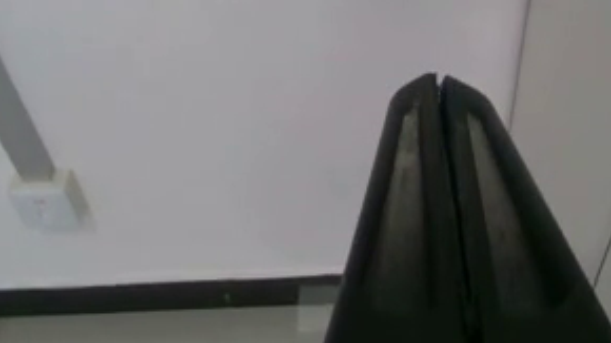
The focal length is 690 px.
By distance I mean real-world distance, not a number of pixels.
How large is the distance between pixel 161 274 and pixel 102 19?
17.81 inches

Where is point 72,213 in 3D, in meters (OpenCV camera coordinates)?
(-0.289, 0.051, 0.912)

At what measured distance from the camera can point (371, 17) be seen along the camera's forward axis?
0.70 m

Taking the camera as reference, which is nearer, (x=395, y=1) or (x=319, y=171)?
(x=395, y=1)

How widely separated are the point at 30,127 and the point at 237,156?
234 millimetres

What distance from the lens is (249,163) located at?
0.87 meters

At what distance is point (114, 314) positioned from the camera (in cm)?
112.1

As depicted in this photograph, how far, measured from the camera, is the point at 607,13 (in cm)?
45.3

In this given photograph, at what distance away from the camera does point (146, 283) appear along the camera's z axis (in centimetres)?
106.6

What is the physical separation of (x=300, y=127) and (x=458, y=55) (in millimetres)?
206

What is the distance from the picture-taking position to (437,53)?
729mm

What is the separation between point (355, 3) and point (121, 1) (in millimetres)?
231

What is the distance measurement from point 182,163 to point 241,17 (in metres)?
0.23

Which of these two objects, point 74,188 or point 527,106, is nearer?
point 527,106

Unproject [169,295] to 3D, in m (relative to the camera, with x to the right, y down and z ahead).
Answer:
(-0.200, 0.184, 1.082)

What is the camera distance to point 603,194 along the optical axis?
48.6cm

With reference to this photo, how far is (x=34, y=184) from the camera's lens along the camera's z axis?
2.898 feet

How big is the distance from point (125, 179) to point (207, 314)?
0.30 meters

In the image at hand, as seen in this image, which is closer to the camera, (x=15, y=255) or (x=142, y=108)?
(x=142, y=108)

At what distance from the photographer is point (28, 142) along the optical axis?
2.745 ft

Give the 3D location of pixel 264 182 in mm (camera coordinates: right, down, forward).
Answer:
(-50, 12, 895)
